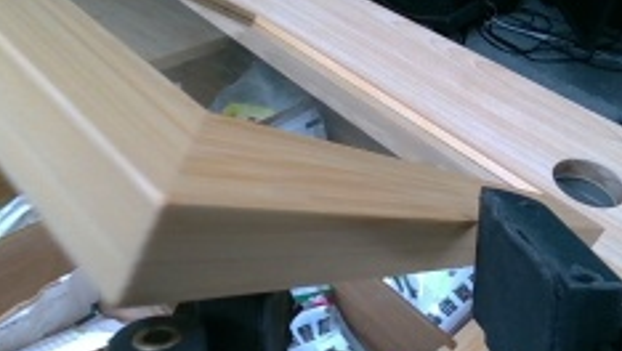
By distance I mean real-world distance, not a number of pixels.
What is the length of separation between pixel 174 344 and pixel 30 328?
7.44 inches

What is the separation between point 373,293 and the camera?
0.717 feet

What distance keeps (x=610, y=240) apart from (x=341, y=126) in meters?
0.188

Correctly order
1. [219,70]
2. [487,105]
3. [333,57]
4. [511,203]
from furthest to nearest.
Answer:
[333,57] > [487,105] > [219,70] > [511,203]

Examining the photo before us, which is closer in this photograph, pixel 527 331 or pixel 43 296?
pixel 527 331

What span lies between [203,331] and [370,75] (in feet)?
1.348

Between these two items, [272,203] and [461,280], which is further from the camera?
[461,280]

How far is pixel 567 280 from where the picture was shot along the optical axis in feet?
0.229

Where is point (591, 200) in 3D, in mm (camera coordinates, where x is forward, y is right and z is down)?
(370, 184, 17)

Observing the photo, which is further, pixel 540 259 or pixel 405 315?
pixel 405 315

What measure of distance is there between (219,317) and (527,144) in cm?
38.1

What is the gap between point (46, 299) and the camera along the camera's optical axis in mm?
227

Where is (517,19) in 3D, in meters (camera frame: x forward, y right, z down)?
(1.981, 0.713, -0.537)

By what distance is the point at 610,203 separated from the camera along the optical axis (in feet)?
1.215

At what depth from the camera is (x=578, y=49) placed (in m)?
1.855

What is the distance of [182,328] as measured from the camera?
0.232ft

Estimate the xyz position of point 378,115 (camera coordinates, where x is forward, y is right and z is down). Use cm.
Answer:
(27.7, 3.3, -2.8)

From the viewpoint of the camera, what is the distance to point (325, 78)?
0.297 metres

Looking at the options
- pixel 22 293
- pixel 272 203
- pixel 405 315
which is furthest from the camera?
pixel 22 293

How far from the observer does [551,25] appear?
6.430 ft

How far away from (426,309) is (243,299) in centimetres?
17.6

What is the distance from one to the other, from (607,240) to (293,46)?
221mm

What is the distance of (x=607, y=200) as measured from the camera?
0.372 m
